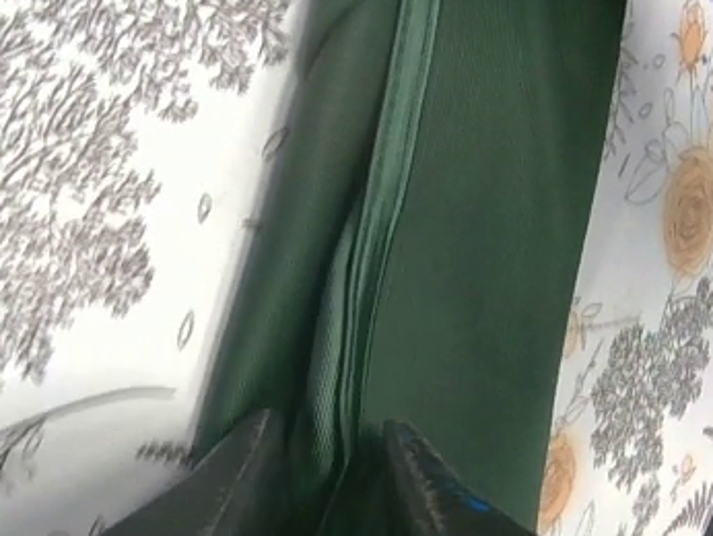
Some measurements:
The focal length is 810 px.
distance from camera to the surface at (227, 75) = 0.142 metres
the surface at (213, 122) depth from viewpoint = 0.141 metres
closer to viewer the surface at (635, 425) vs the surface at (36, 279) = the surface at (36, 279)
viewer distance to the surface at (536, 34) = 0.186 metres
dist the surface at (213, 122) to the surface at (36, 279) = 0.041 metres
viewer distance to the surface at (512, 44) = 0.181 metres
